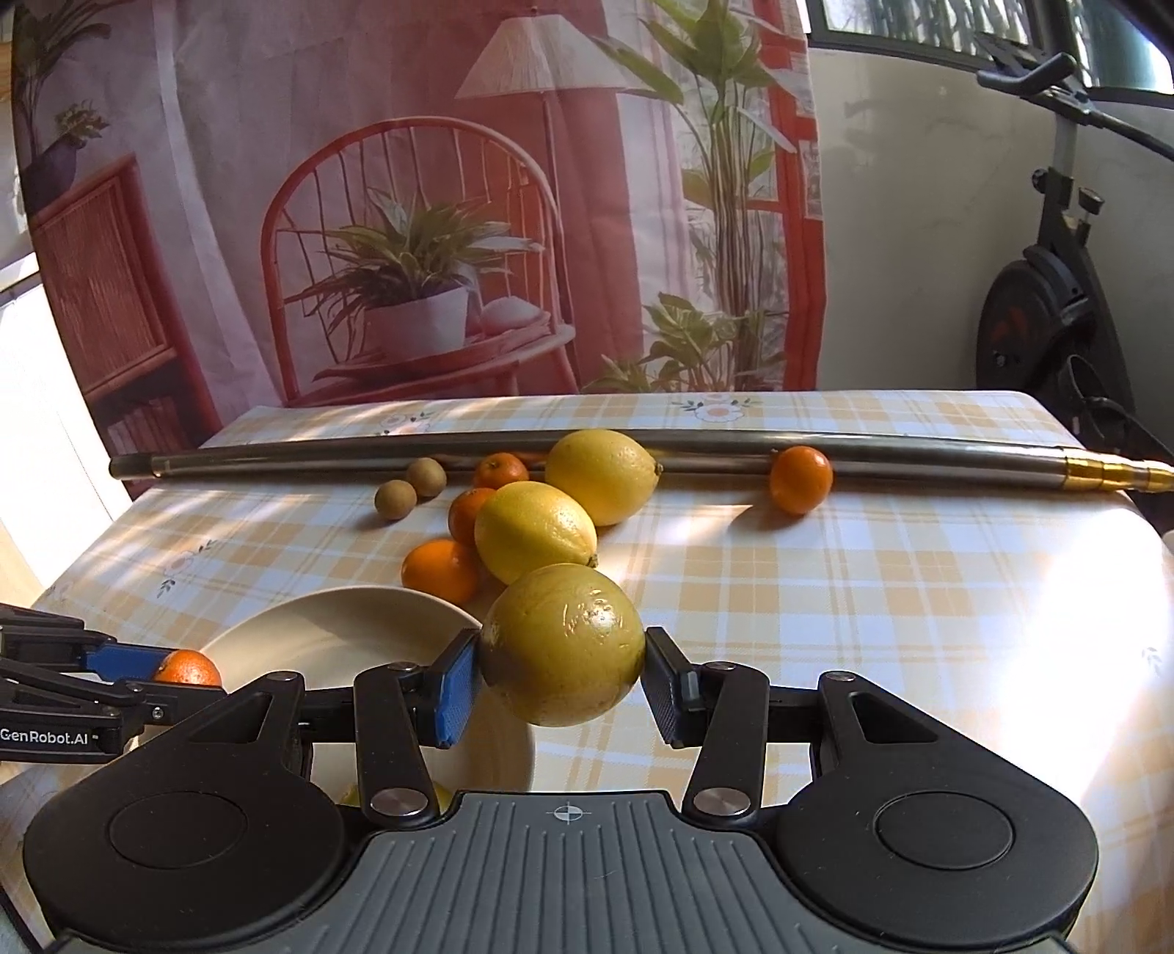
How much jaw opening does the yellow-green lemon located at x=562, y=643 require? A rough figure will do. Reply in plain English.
The yellow-green lemon located at x=562, y=643 measures 4 centimeters across.
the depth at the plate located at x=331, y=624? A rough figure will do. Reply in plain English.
Relative to the camera, the plate located at x=331, y=624 sits at a depth of 26 centimeters.
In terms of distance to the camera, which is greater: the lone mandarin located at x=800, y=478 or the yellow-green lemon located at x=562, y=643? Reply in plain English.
Of the two, the lone mandarin located at x=800, y=478 and the yellow-green lemon located at x=562, y=643, the farther is the lone mandarin.
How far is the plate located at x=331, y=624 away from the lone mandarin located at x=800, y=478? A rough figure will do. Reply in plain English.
Going straight from the plate located at x=331, y=624 to the lone mandarin located at x=800, y=478 covers 26 centimeters.
